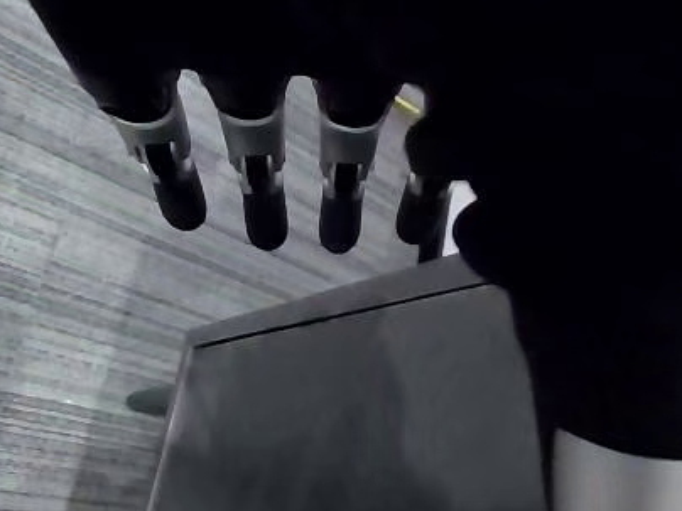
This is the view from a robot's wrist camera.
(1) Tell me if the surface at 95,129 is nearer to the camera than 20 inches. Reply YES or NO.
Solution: NO
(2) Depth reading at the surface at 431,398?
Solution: 7.0 inches
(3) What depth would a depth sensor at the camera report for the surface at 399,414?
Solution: 7.4 inches
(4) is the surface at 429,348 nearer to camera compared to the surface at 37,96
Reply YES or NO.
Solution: YES
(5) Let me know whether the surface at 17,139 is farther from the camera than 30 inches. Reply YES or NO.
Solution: NO
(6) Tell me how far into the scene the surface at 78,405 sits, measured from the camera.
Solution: 22.4 inches
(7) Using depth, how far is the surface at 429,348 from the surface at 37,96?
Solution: 24.0 inches
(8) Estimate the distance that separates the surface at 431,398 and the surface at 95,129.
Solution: 23.8 inches
